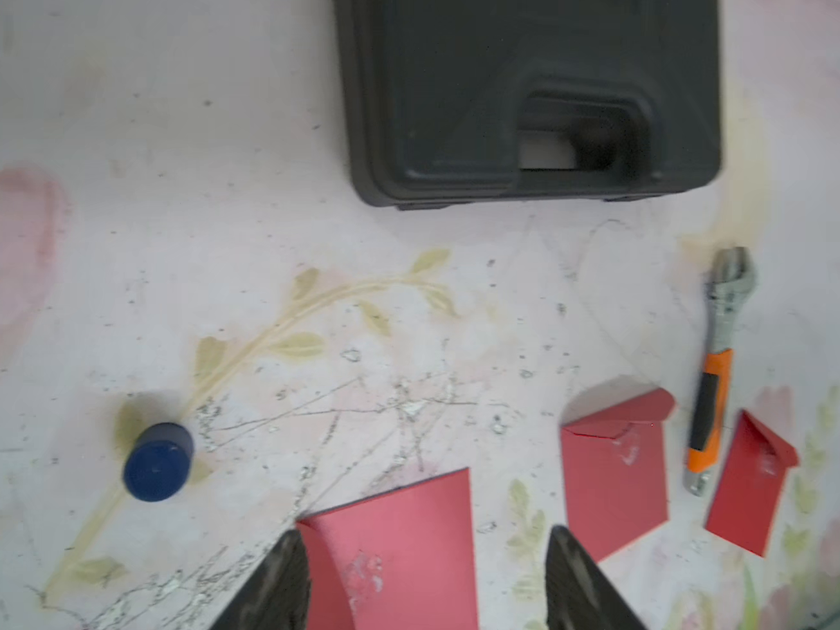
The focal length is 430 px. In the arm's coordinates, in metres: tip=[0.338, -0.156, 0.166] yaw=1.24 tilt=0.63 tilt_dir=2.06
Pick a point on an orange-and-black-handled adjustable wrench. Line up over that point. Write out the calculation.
Orange-and-black-handled adjustable wrench: at (732, 277)
Going straight down, the gripper lands at: (301, 404)
Error right in the picture ≈ 0.359 m
Error up in the picture ≈ 0.067 m
Picture right, in the arm's axes = (cos(yaw), sin(yaw)) = (cos(1.24), sin(1.24)) = (0.325, 0.946)
Picture up, in the arm's axes = (-sin(yaw), cos(yaw)) = (-0.946, 0.325)
Move = error right · picture right + error up · picture up = 0.359 · (0.325, 0.946) + 0.067 · (-0.946, 0.325) = (0.053, 0.361) m
New position = tip + move = (0.338, -0.156) + (0.053, 0.361) = (0.391, 0.205) m
Distance to move = √(0.053² + 0.361²) = 0.365 m
Lined up before the move (within 0.02 m)? 0.365 ≥ 0.02, so no
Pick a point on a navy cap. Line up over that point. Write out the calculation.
Navy cap: at (158, 462)
Going straight down, the gripper lands at: (301, 404)
Error right in the picture ≈ -0.063 m
Error up in the picture ≈ -0.010 m
Picture right, in the arm's axes = (cos(yaw), sin(yaw)) = (cos(1.24), sin(1.24)) = (0.325, 0.946)
Picture up, in the arm's axes = (-sin(yaw), cos(yaw)) = (-0.946, 0.325)
Move = error right · picture right + error up · picture up = -0.063 · (0.325, 0.946) + (-0.010) · (-0.946, 0.325) = (-0.011, -0.063) m
New position = tip + move = (0.338, -0.156) + (-0.011, -0.063) = (0.327, -0.219) m
Distance to move = √((-0.011)² + (-0.063)²) = 0.064 m
Lined up before the move (within 0.02 m)? 0.064 ≥ 0.02, so no
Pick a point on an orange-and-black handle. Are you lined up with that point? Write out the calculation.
Orange-and-black handle: at (715, 379)
Going straight down, the gripper lands at: (301, 404)
Error right in the picture ≈ 0.338 m
Error up in the picture ≈ -0.013 m (as if seen from straight overhead; perspective puts the point's pixel above the landing spot)
Picture right, in the arm's axes = (cos(yaw), sin(yaw)) = (cos(1.24), sin(1.24)) = (0.325, 0.946)
Picture up, in the arm's axes = (-sin(yaw), cos(yaw)) = (-0.946, 0.325)
Move = error right · picture right + error up · picture up = 0.338 · (0.325, 0.946) + (-0.013) · (-0.946, 0.325) = (0.122, 0.316) m
New position = tip + move = (0.338, -0.156) + (0.122, 0.316) = (0.460, 0.160) m
Distance to move = √(0.122² + 0.316²) = 0.339 m
Lined up (within 0.02 m)? 0.339 ≥ 0.02, so no
